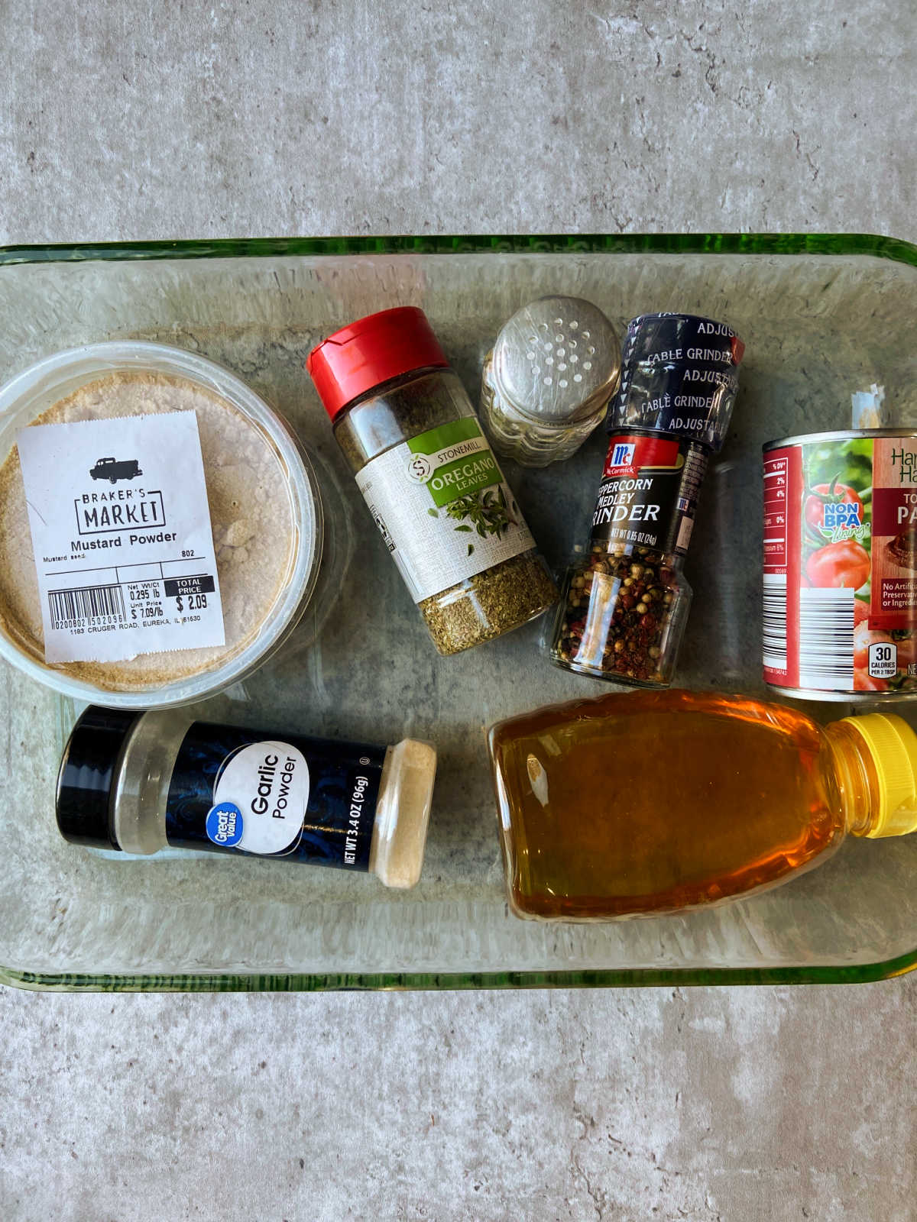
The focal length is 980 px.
* **the red cap on spice bottle at (372, 354) distance to camera:** 0.308 metres
* **depth reading for the amber honey liquid:** 0.327 metres
* **the oregano spice bottle at (431, 478) camera depth:** 0.315 metres
* **point (584, 851) camera depth:** 0.326 metres
